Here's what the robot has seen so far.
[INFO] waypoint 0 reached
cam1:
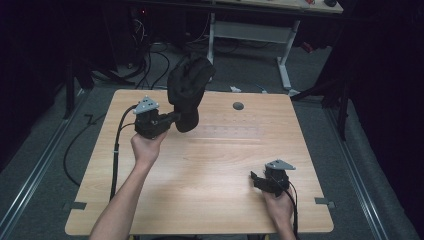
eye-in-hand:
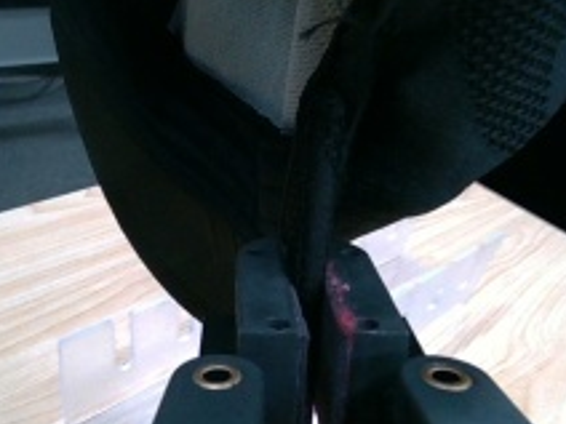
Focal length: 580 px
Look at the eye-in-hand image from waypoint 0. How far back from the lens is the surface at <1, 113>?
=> Roughly 1.804 meters.
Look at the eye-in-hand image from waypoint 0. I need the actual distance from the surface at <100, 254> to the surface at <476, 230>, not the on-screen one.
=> Roughly 0.328 meters.
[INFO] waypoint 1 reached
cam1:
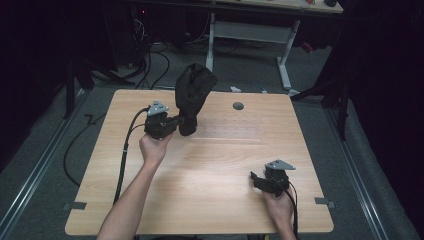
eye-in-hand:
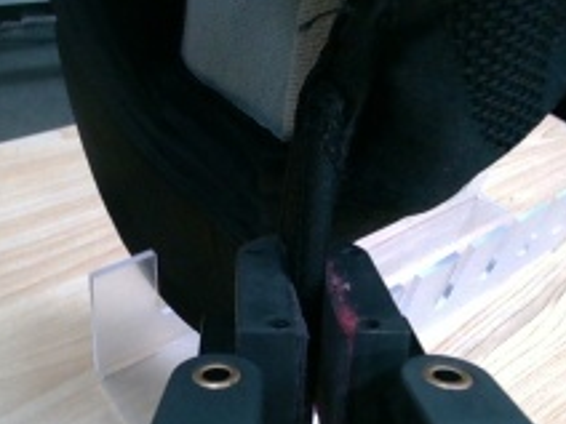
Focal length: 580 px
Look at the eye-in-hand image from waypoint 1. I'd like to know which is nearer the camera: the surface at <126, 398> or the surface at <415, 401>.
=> The surface at <415, 401>.
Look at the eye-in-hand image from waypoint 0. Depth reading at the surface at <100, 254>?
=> Roughly 0.402 meters.
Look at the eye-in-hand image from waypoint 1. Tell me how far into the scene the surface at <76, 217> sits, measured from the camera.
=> Roughly 0.328 meters.
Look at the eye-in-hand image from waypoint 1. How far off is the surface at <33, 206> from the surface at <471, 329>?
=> Roughly 0.256 meters.
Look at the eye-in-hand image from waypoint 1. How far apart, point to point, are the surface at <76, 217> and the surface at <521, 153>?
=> Roughly 0.350 meters.
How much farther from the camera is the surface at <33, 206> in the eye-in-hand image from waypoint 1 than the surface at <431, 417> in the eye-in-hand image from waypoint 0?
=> 0.263 meters.
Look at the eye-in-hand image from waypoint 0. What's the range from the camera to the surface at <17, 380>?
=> Roughly 0.304 meters.
